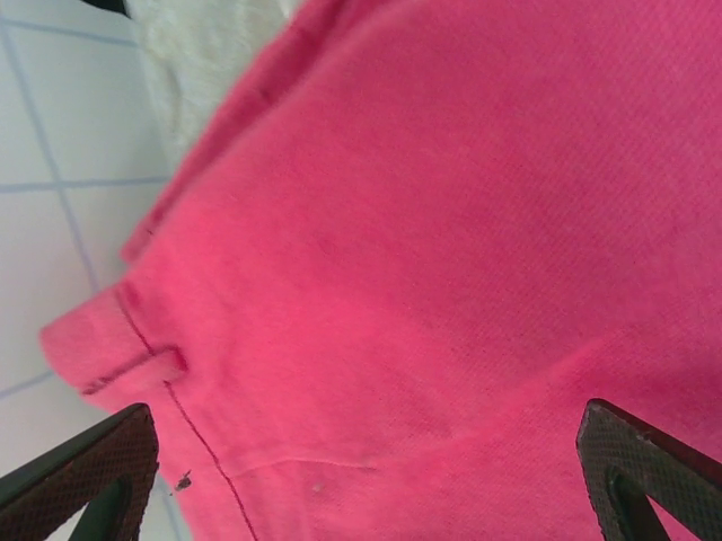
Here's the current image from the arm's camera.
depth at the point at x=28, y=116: 21 cm.
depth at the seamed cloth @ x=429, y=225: 13 cm.
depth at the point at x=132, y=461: 9 cm.
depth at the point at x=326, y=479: 19 cm.
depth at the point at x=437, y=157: 12 cm.
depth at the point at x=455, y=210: 12 cm.
